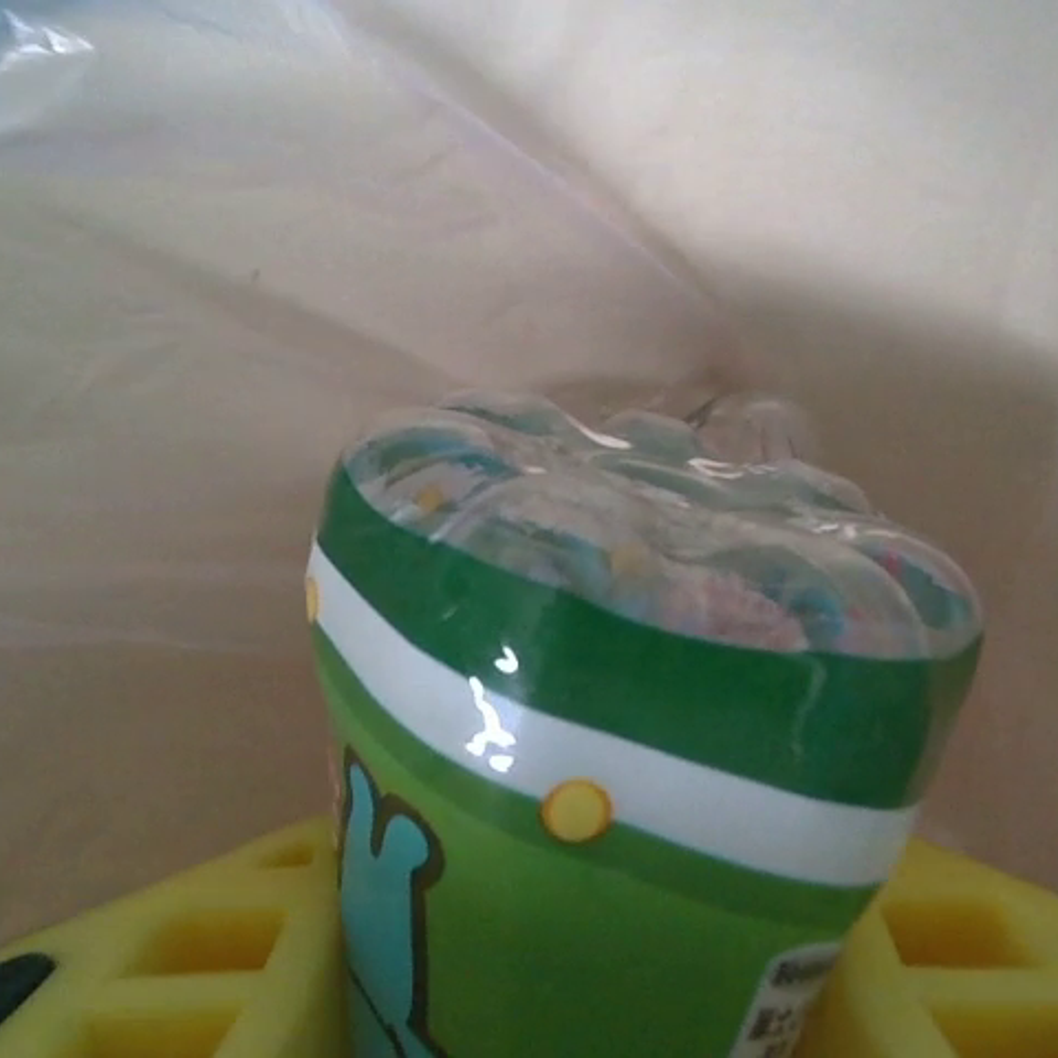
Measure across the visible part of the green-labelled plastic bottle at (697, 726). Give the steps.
Physical size ≈ 4.3 cm
Endpoints: (333, 726), (948, 726)
Size in the image = 948 - 333 = 615 px
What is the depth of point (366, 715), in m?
0.060
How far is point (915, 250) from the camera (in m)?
0.115
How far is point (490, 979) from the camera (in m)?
0.058
